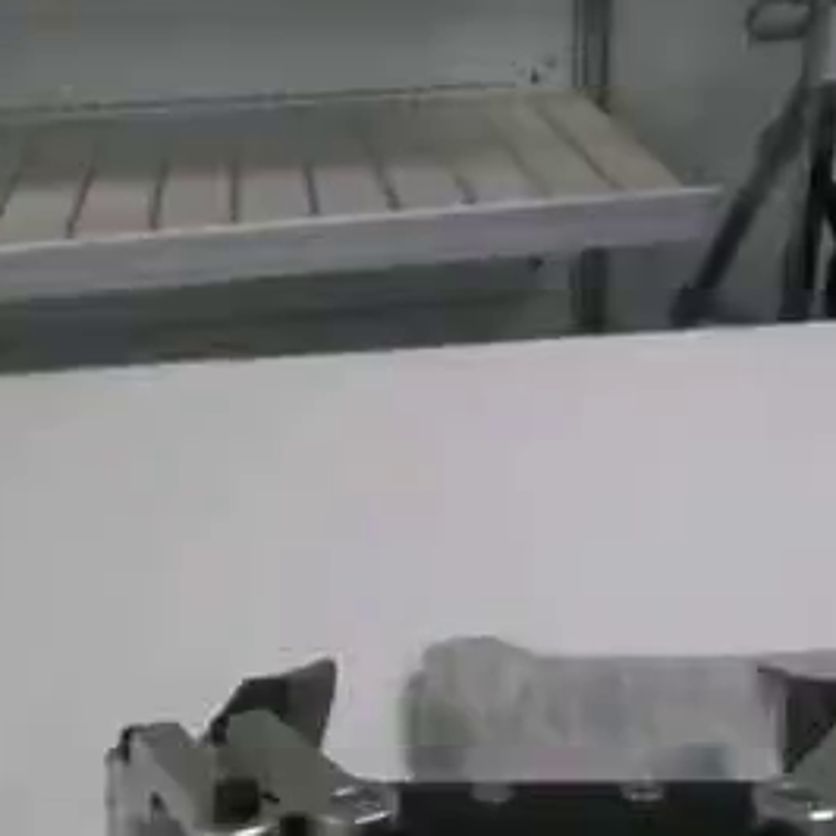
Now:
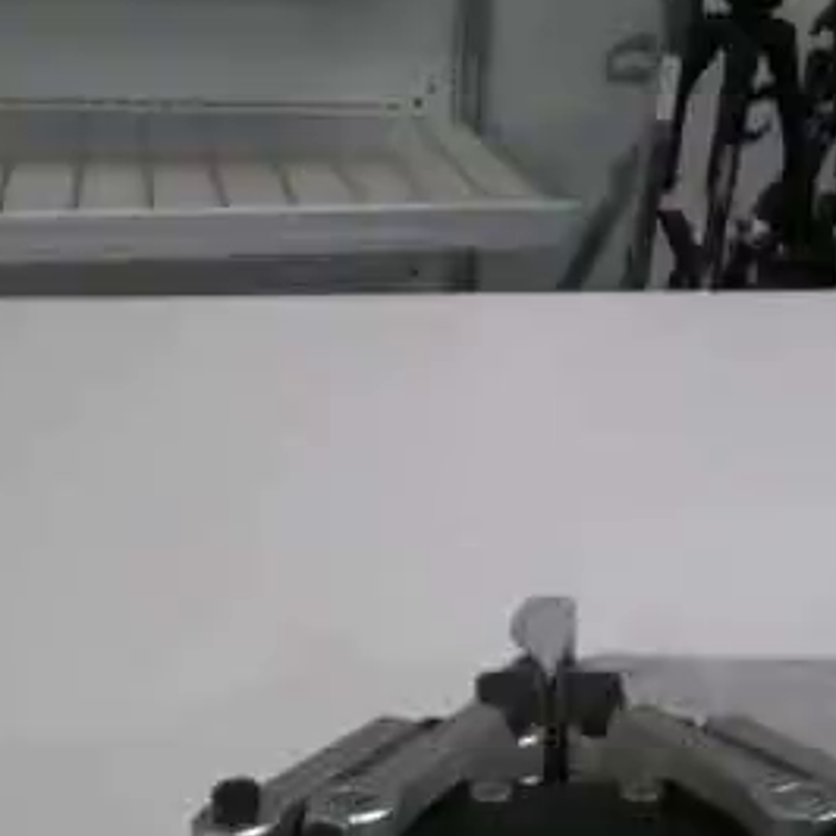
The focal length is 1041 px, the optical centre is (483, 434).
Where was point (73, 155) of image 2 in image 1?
[154, 166]
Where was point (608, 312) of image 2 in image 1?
[785, 355]
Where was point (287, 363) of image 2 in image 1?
[365, 456]
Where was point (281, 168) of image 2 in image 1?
[382, 166]
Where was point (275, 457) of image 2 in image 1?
[338, 619]
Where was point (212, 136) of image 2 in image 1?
[307, 133]
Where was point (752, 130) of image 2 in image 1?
out of view
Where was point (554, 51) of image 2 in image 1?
[689, 10]
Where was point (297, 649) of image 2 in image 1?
out of view
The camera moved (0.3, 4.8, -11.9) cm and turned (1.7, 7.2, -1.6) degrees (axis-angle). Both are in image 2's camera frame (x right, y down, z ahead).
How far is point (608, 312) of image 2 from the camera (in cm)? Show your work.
Same point in image 1: (785, 355)
Lens distortion: small
Without the rotation = (785, 355) rotated by (-1.7, -7.2, 1.6) degrees = (649, 394)
Parallax in y = 394 - 312 = 82 px
Pixels from centre = 394 - 434 = -40 px
Depth = (focal length × move down - pixels from centre × move ahead) / parallax = (1041 × 4.8 - (-40) × (-11.9)) / 82 = (4996.8 - 476) / 82 = 4520.8 / 82 = 55.1 cm
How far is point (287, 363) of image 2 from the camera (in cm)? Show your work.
Same point in image 1: (365, 456)
Lens distortion: small
Without the rotation = (365, 456) rotated by (-1.7, -7.2, 1.6) degrees = (229, 483)
Parallax in y = 483 - 363 = 120 px
Pixels from centre = 483 - 434 = 49 px
Depth = (focal length × move down - pixels from centre × move ahead) / parallax = (1041 × 4.8 - 49 × (-11.9)) / 120 = (4996.8 - (-583.1)) / 120 = 5579.9 / 120 = 46.5 cm
